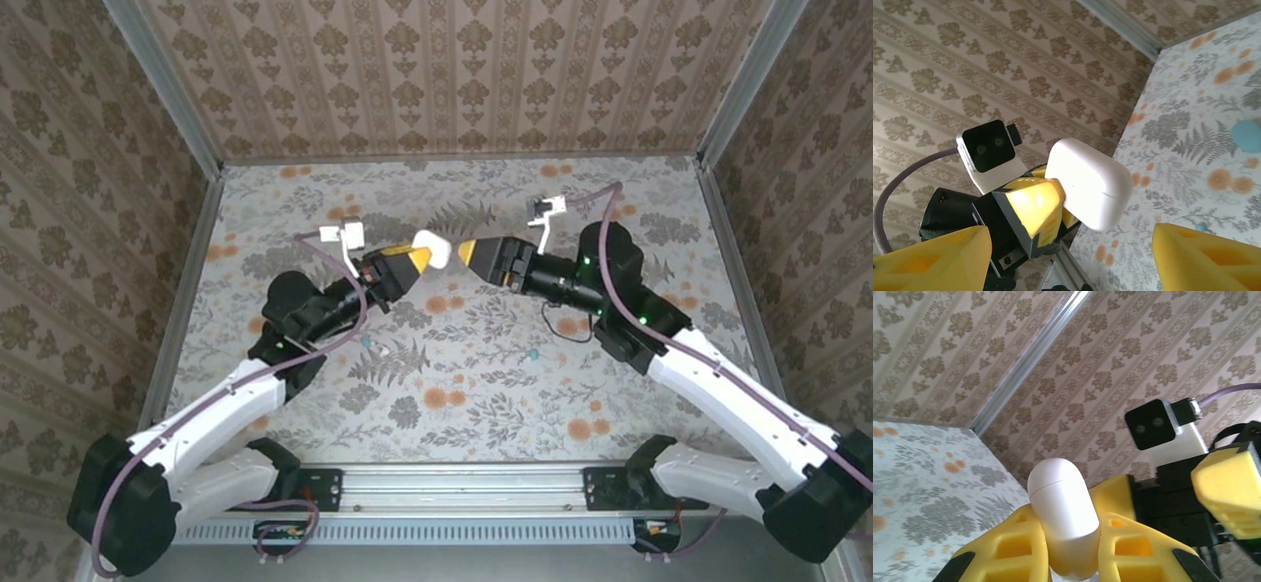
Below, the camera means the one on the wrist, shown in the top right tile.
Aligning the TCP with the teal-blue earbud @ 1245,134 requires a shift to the right.
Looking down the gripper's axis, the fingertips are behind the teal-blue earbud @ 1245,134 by 28 centimetres.
